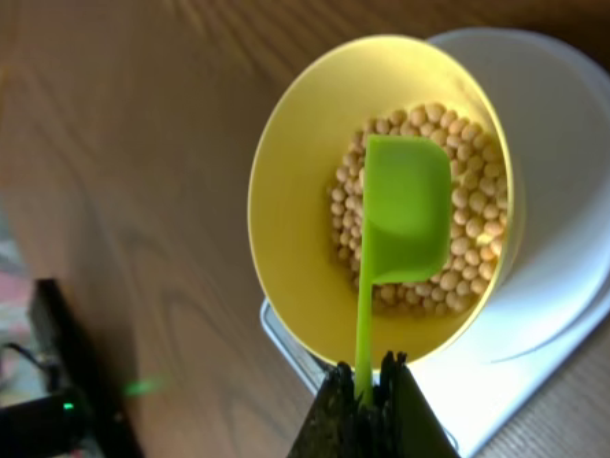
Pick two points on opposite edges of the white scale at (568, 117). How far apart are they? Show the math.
True size: about 14.3 cm
Edges: (526, 398), (546, 37)
Size in pixels = sqrt((546 - 526)^2 + (398 - 37)^2) = 362 px
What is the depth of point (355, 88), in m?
0.182
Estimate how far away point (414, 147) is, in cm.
12.2
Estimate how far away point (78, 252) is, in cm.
52.6
